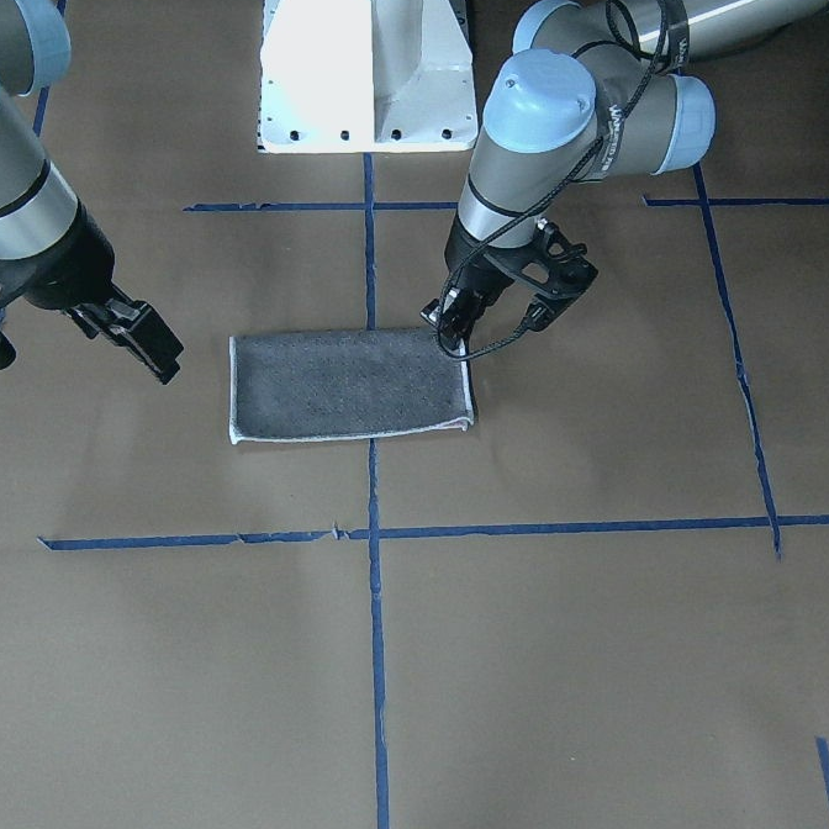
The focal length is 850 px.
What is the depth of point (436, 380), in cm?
89.4
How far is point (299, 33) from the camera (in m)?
1.017
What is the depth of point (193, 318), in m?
0.924
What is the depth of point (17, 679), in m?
0.765
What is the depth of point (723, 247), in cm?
99.8
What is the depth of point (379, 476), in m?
0.857
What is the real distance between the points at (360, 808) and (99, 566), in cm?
33.1
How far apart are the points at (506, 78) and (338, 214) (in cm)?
39.6
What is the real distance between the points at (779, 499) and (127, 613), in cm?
65.0
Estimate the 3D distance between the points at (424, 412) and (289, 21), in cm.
50.7
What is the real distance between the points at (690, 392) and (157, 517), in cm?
56.7
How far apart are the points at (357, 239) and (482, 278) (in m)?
0.253
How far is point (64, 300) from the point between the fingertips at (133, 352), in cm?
13.1
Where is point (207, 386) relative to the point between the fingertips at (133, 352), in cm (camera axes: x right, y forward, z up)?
2.8, 14.1, -2.3
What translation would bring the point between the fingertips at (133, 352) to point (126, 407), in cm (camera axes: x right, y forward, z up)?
-5.3, 13.0, -4.5
